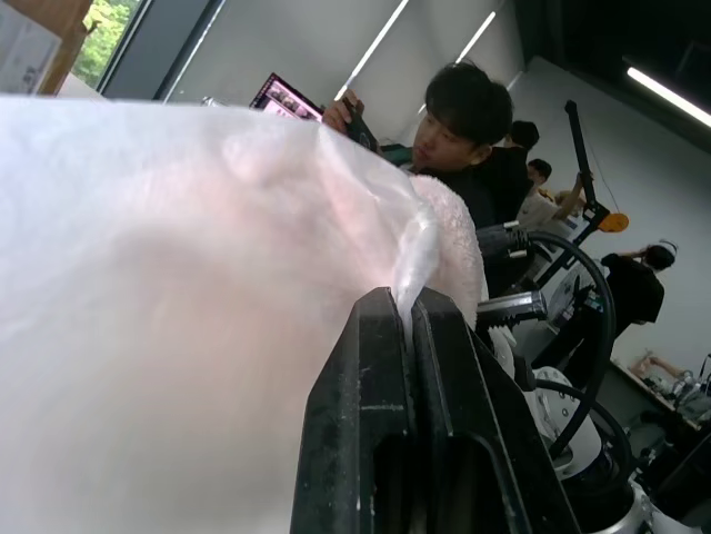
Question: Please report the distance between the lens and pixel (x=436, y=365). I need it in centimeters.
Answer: 6.5

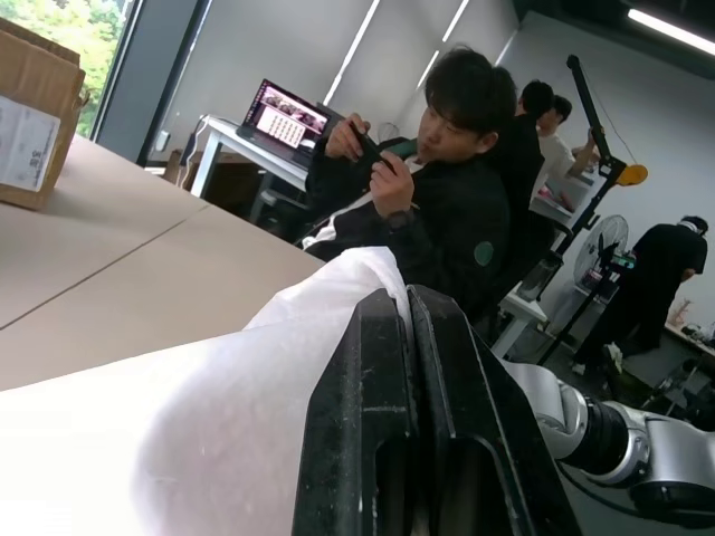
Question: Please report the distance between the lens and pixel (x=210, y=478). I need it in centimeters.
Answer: 7.3

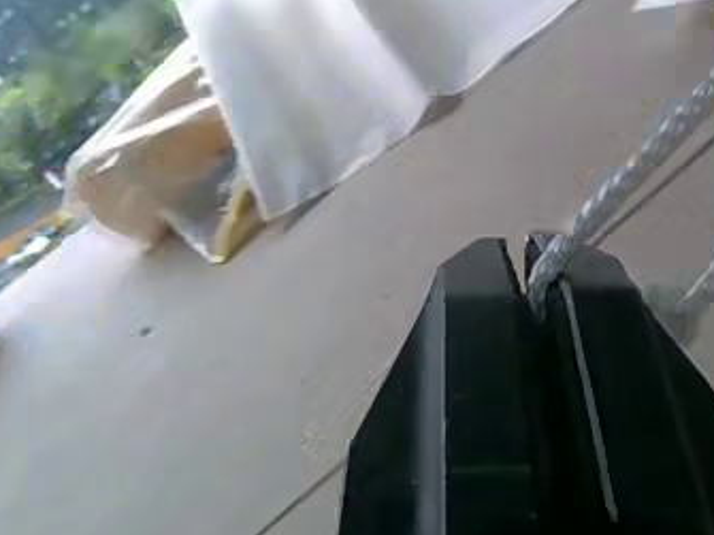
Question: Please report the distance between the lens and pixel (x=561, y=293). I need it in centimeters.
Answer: 7.8

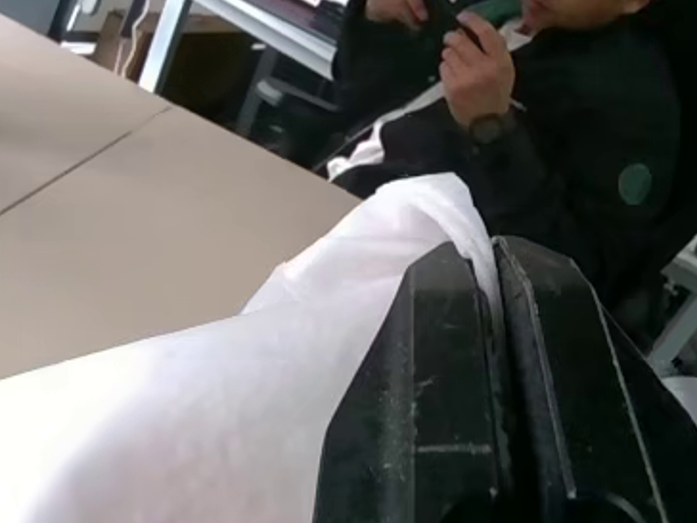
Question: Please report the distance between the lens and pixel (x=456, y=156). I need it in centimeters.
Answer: 86.1

